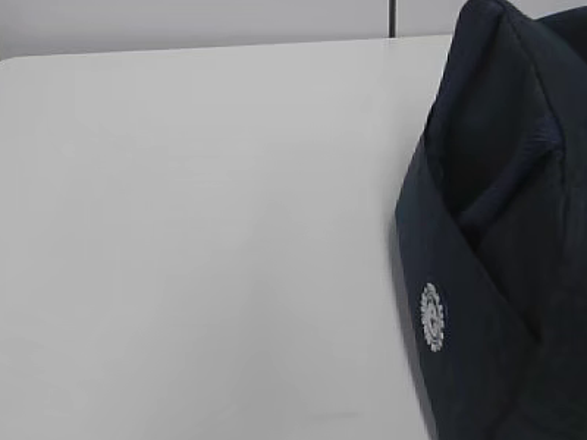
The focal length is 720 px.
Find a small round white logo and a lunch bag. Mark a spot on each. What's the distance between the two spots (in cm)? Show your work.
Small round white logo: pixel (433, 314), depth ≈ 34.4 cm
Lunch bag: pixel (577, 261), depth ≈ 25.1 cm
Difference in the image plane ≈ 5.5 cm
Depth difference = 34.4 - 25.1 = 9.3 cm
Total distance = √(difference in the image plane² + depth difference²) = √(5.5² + 9.3²) = 10.8 cm
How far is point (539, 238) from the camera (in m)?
0.27
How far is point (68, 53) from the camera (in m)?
0.62
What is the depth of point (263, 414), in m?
0.36
